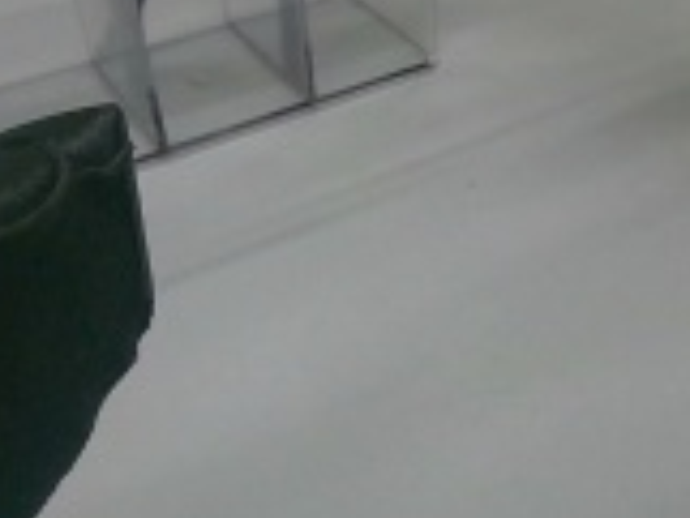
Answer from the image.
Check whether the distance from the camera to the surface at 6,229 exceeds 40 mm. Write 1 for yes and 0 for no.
1
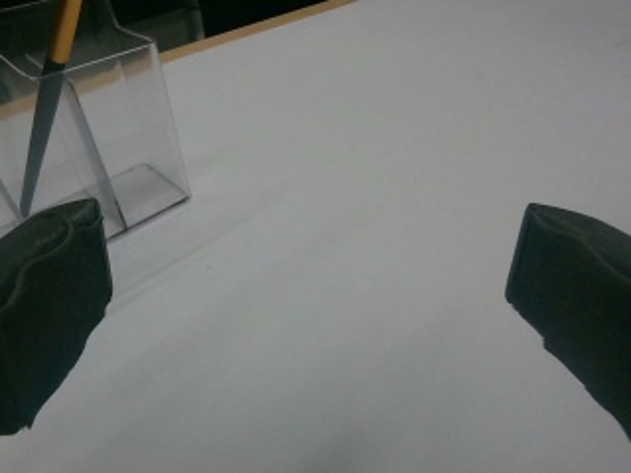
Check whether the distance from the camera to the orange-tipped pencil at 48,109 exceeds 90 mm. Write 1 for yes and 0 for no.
1
